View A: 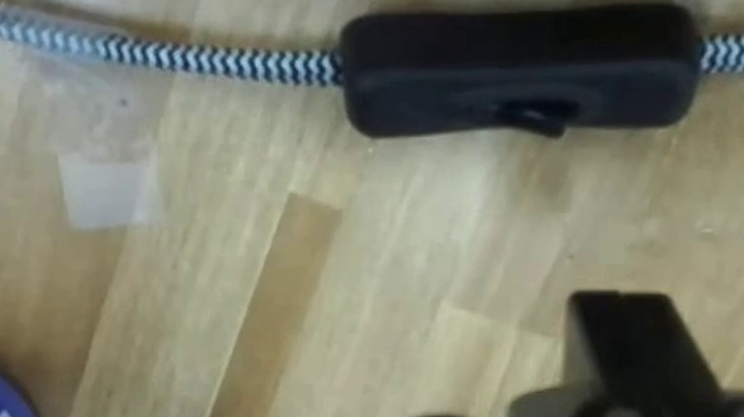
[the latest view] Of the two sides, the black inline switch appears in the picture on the right.
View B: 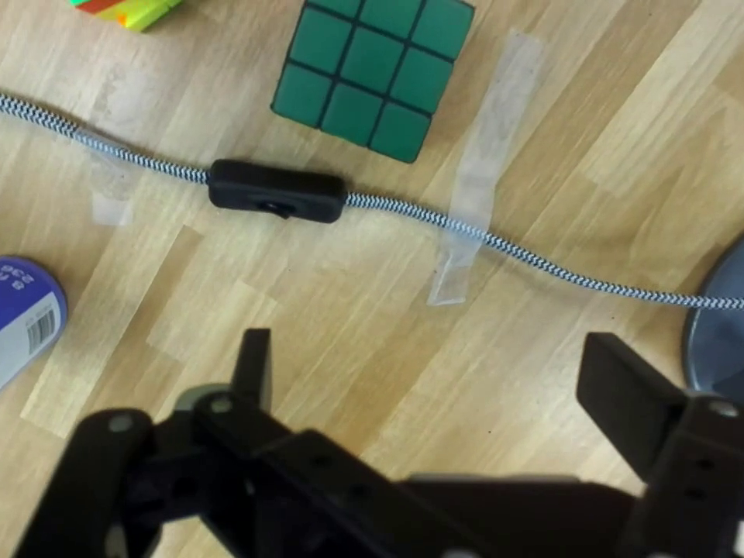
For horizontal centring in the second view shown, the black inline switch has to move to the right.
